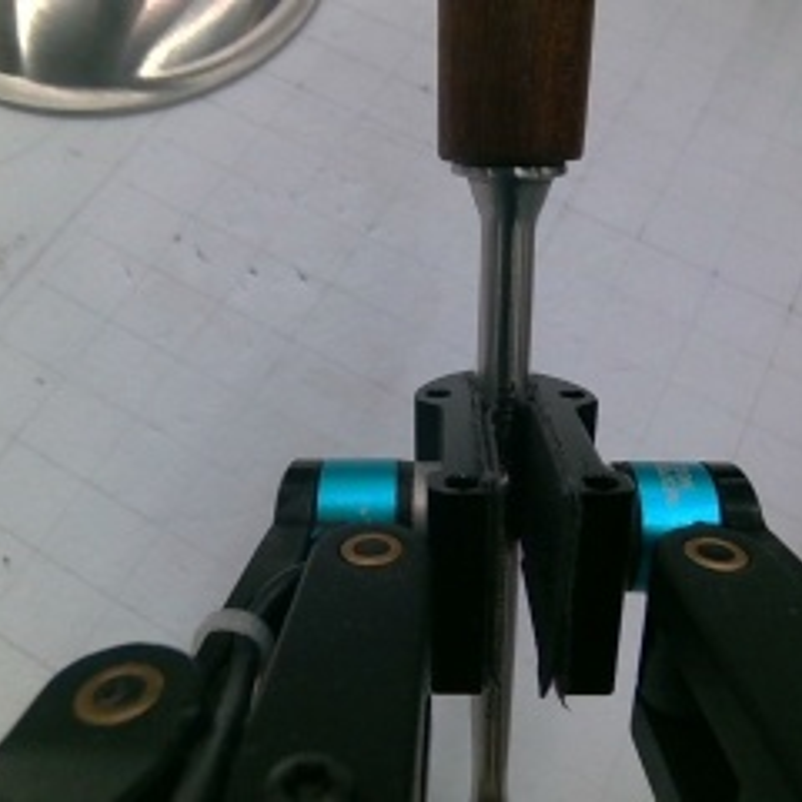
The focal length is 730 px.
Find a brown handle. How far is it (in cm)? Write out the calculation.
Position in the image: (512, 41)
Edges: (439, 83), (586, 83)
Apparent span = 586 - 439 = 147 px
Physical span ≈ 1.7 cm
Depth = focal length · physical span / apparent span = 730 · 1.7 / 147 = 8.4 cm
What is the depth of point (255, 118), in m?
0.228
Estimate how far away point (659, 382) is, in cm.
19.7
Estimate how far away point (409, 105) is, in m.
0.232
